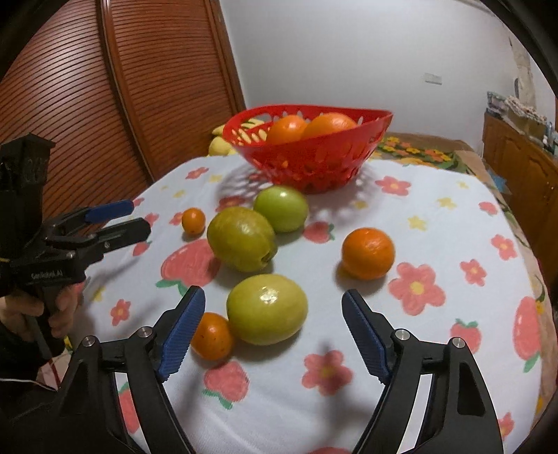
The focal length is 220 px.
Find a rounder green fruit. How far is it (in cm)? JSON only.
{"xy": [283, 205], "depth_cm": 20.3}
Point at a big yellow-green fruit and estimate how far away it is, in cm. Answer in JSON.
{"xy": [241, 237], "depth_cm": 16.8}
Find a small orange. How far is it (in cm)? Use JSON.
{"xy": [367, 251], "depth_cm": 15.0}
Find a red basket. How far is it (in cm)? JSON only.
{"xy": [320, 164], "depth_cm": 21.7}
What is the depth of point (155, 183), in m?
0.439
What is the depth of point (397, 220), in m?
0.215
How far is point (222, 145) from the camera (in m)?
0.975
